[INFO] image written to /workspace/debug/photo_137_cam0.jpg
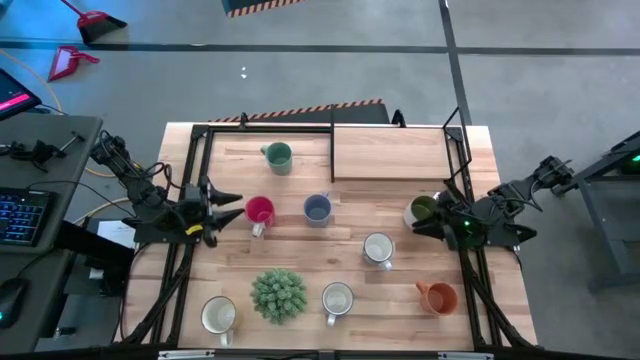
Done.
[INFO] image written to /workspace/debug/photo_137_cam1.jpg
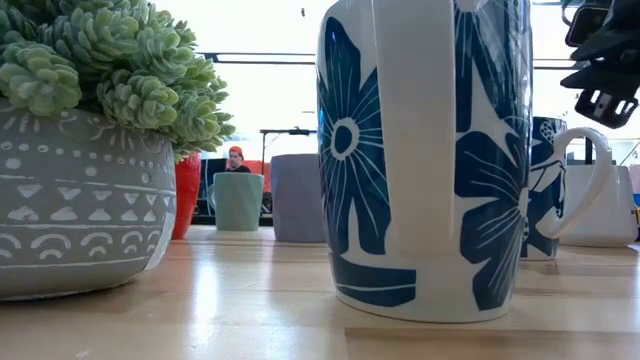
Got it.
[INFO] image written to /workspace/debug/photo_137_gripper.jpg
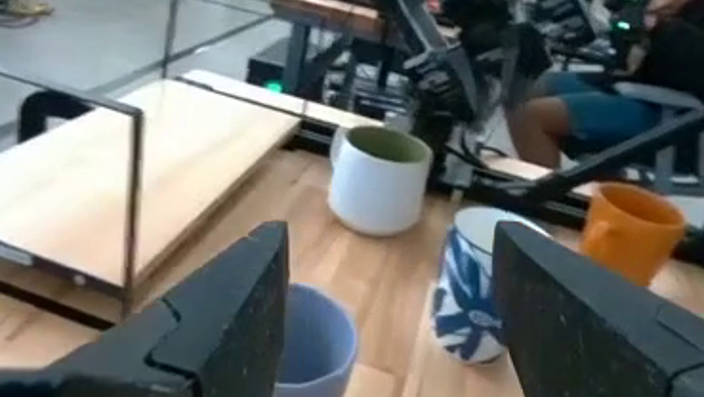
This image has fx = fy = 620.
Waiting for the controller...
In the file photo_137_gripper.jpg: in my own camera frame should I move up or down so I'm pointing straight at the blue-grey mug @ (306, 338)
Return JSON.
{"value": "down"}
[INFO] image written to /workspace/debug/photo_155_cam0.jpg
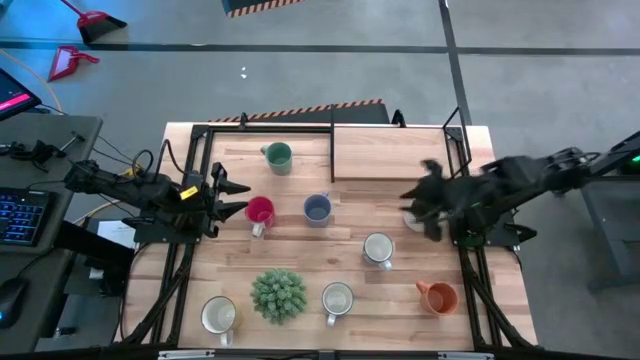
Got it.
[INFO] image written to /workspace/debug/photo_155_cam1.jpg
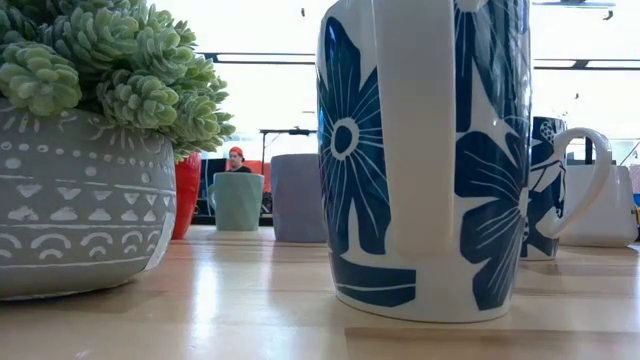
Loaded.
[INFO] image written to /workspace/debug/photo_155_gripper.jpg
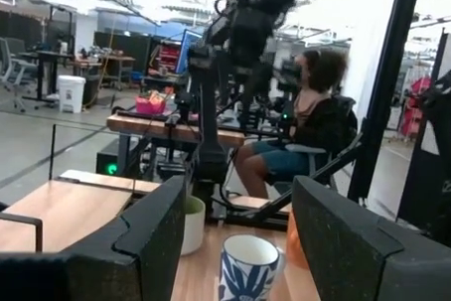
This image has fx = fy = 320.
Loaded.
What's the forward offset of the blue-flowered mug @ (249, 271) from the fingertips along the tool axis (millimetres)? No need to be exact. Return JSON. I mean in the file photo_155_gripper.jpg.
{"value_mm": 244}
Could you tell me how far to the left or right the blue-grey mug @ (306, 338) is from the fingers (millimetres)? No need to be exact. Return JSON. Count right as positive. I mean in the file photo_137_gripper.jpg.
{"right_mm": -35}
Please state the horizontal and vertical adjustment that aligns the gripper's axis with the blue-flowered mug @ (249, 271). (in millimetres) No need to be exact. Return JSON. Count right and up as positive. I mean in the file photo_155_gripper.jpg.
{"right_mm": 36, "up_mm": -263}
